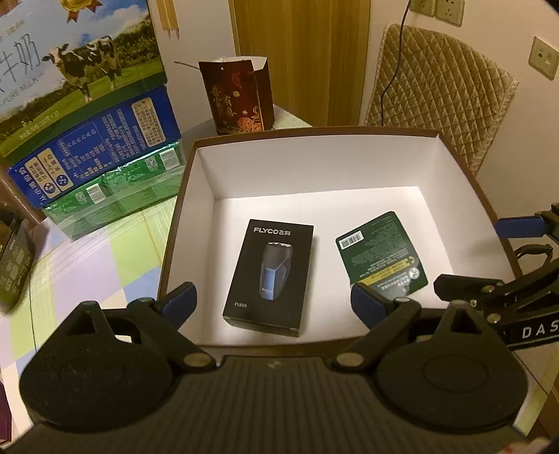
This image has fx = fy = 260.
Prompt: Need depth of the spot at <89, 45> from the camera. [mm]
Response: Approximately 175 millimeters.

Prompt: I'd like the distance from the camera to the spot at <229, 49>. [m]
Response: It's 0.473 meters away.

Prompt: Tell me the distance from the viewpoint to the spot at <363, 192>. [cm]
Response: Its depth is about 38.3 centimeters.

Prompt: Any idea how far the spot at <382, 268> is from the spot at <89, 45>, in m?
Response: It's about 0.423 meters.

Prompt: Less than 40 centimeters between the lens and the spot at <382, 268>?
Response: Yes

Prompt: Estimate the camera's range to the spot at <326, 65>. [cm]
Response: It's about 63.7 centimeters away.

